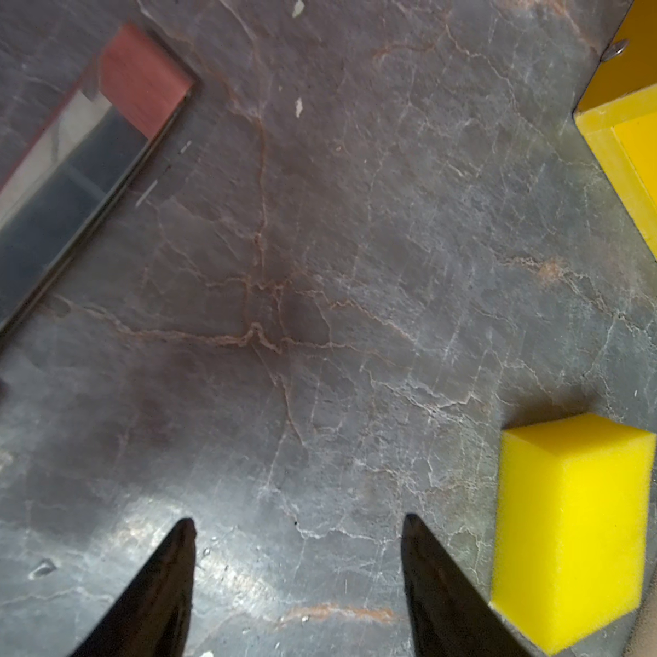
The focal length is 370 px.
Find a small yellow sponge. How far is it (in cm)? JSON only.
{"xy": [577, 464], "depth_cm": 15.5}
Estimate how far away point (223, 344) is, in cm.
12.3
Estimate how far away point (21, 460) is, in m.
0.104
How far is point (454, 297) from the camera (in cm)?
16.0
